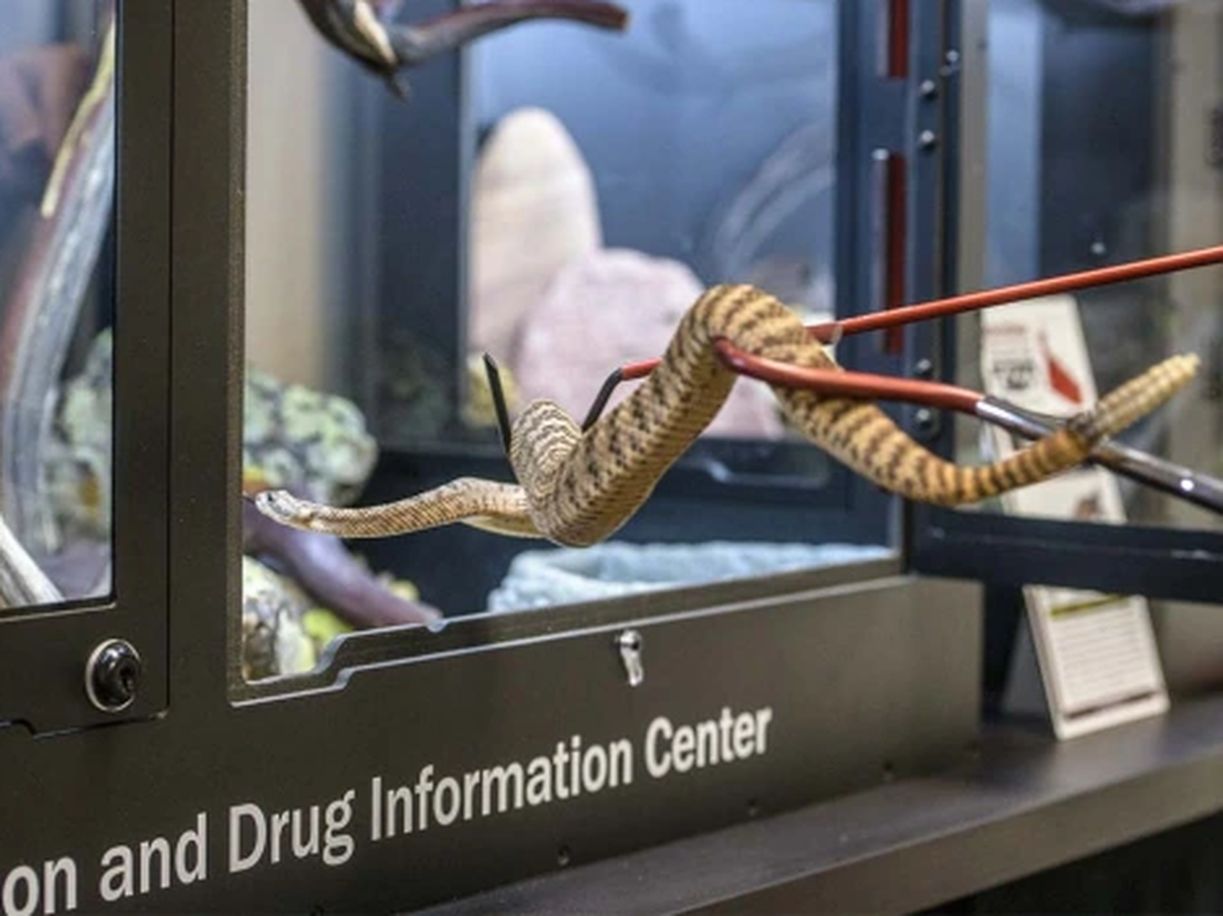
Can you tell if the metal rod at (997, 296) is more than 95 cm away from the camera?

yes

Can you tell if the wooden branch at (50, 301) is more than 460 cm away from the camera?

no

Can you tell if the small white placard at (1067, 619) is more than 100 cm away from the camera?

yes

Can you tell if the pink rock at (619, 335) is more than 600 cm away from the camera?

no

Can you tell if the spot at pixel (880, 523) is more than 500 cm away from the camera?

no

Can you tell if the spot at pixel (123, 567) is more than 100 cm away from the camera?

yes

